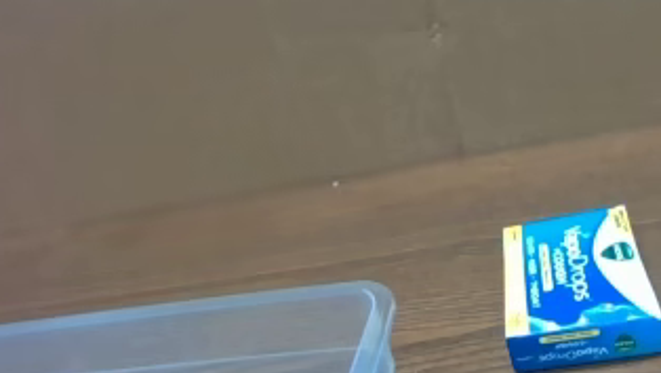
Along the viewing direction, how far away is the blue box at (584, 291)? Give it in metres. About 0.357 meters
If you measured from the camera, how much farther would the surface at (464, 253) be than the surface at (375, 331)? Give it in metres. About 0.211 meters
What's the camera's distance to the surface at (41, 220)? Give it in metres. About 0.815 meters
Estimate the camera's range to the surface at (386, 348). Give it in metres. About 0.277 meters
Out of the surface at (91, 300) and the surface at (68, 325), which is closer in? The surface at (68, 325)
I need to know if the surface at (636, 163) is closer than 0.3 meters to the camera. No
